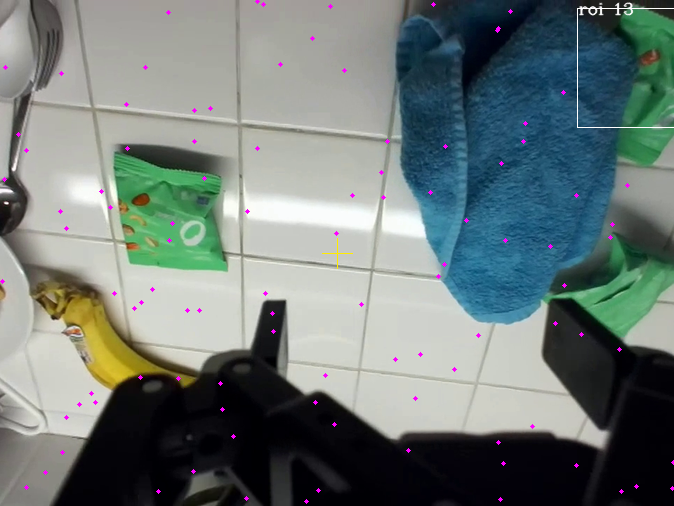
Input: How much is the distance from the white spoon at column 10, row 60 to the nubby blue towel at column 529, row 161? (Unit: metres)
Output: Approximately 0.364 m.
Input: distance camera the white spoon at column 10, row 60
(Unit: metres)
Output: Approximately 0.362 m.
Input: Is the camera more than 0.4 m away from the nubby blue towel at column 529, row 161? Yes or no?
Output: No.
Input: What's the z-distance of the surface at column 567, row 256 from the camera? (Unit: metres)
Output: Approximately 0.373 m.
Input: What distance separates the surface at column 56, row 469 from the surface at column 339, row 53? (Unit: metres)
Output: Approximately 0.499 m.
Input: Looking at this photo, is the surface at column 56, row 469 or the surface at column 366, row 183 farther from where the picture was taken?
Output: The surface at column 56, row 469.
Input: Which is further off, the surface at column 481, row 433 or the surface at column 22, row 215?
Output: The surface at column 481, row 433.
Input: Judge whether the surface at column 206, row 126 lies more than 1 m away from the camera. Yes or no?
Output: No.
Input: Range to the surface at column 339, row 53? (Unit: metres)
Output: Approximately 0.352 m.
